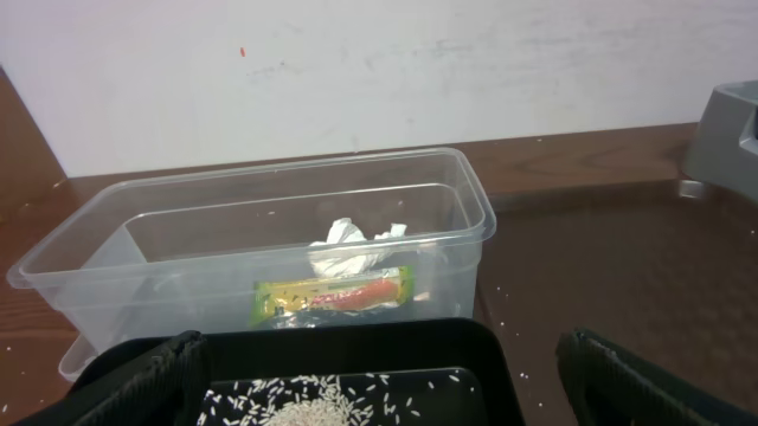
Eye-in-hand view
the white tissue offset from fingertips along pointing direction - 132mm
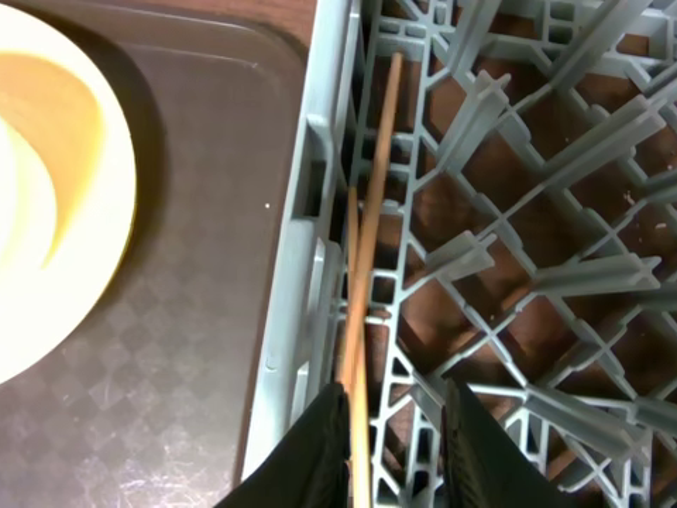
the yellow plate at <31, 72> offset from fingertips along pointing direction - 166mm
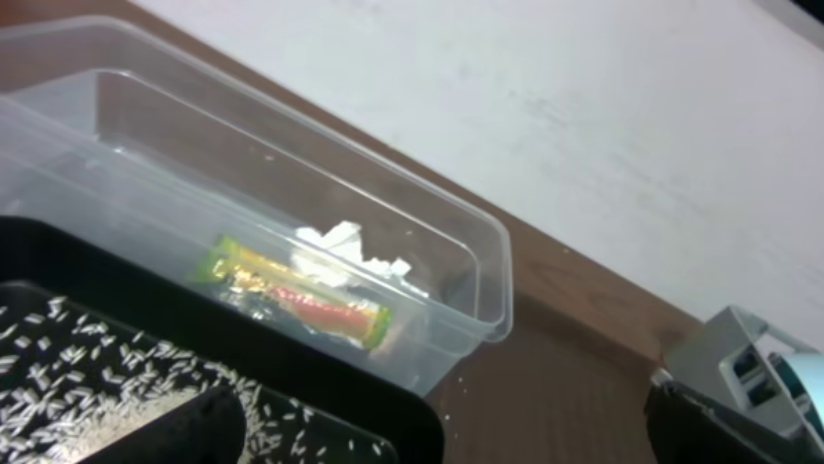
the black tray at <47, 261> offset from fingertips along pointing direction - 145mm
